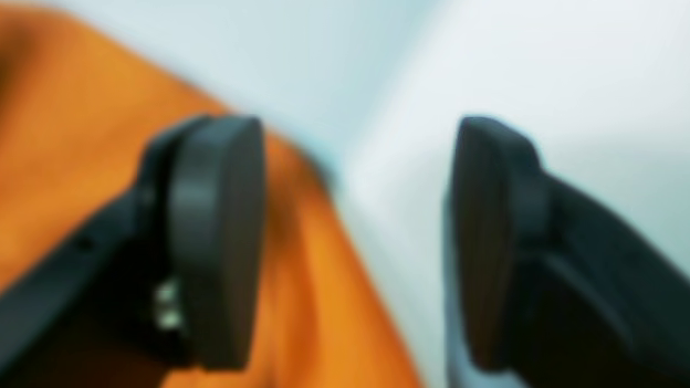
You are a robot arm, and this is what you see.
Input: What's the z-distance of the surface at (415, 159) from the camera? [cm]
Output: 15.1 cm
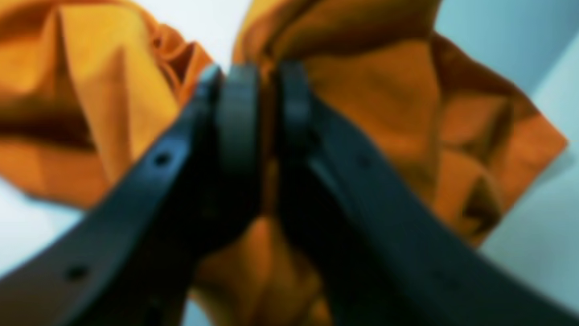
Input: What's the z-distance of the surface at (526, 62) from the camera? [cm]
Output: 29.2 cm
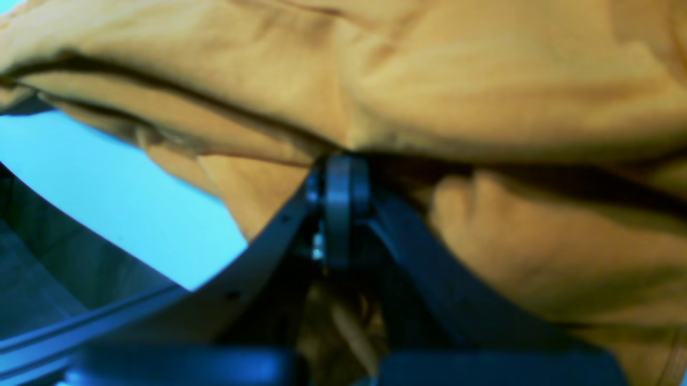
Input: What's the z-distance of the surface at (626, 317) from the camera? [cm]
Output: 8.2 cm
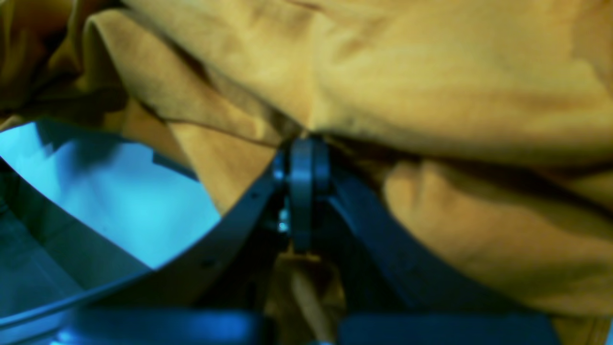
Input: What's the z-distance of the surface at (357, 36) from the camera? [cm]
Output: 8.9 cm
